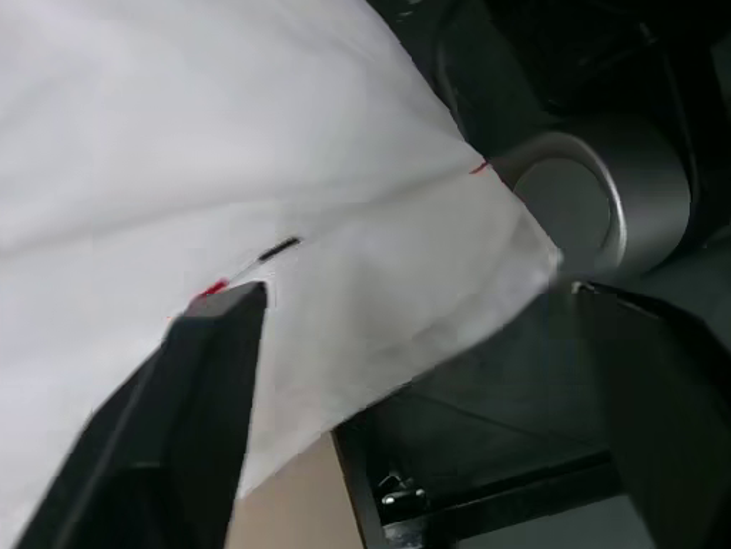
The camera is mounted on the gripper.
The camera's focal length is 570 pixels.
From the viewpoint of this photo, the point at (81, 156) is 16.6 cm away.
The camera depth at the point at (463, 204) is 15.5 cm.
Of the point at (197, 280) and the point at (693, 200), the more remote from the camera is the point at (693, 200).
The point at (285, 53) sits 16.0 cm from the camera.
The point at (479, 248) lies at roughly 15.4 cm from the camera.
A string stretched from the point at (479, 248) to the point at (693, 200) would measure 16.2 cm.
